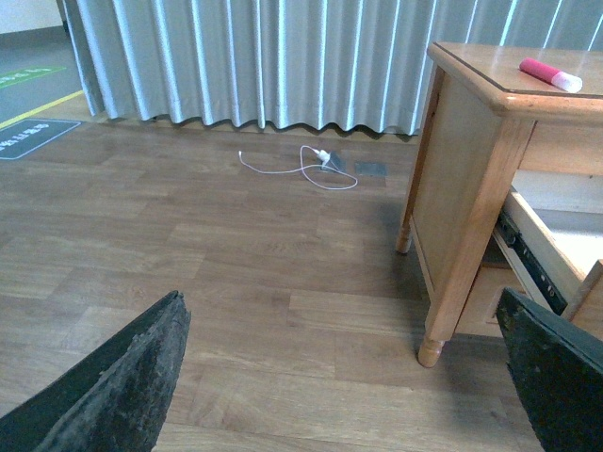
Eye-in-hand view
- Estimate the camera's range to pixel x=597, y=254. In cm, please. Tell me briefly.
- Roughly 49.5 cm.
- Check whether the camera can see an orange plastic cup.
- no
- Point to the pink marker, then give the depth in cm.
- x=551, y=74, 43.0 cm
